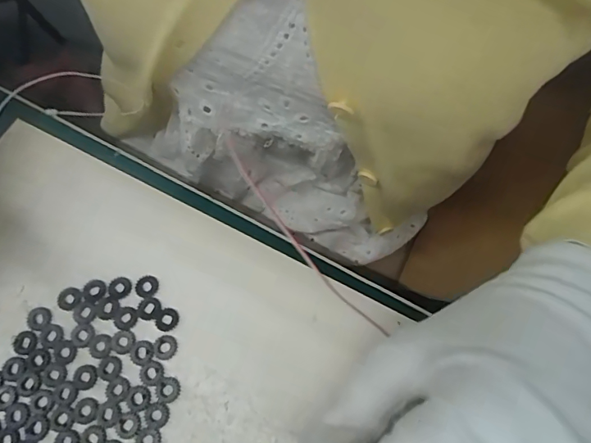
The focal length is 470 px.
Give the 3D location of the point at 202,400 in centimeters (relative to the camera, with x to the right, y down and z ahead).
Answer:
(-4.0, 7.8, 20.7)

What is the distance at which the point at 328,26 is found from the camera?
0.195 meters

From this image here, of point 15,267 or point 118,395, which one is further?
point 15,267

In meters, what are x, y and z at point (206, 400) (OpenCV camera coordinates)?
(-0.038, 0.078, 0.207)

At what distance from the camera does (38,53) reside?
118.0 cm

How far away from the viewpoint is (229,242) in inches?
8.99

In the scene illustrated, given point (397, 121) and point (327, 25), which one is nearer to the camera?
point (327, 25)

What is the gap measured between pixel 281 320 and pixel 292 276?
21mm

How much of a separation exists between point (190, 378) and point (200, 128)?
14.0 centimetres

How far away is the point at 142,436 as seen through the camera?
20.4cm

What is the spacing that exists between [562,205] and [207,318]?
0.574ft

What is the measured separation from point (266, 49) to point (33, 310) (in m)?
0.161

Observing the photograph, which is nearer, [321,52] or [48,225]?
[321,52]

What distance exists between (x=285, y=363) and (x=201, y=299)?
0.161 ft

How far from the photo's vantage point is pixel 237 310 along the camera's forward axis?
22.0 centimetres

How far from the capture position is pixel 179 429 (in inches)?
8.04

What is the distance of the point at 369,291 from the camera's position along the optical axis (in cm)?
22.0

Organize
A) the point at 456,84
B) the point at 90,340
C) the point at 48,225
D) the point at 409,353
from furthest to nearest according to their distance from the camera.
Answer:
the point at 48,225 > the point at 90,340 > the point at 456,84 > the point at 409,353

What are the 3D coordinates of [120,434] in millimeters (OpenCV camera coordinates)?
(-74, 90, 205)

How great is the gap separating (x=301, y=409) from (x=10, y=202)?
0.180 meters

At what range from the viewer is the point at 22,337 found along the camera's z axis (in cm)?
22.3

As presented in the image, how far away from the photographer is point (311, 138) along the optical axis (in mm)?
260

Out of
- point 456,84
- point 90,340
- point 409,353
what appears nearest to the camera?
point 409,353
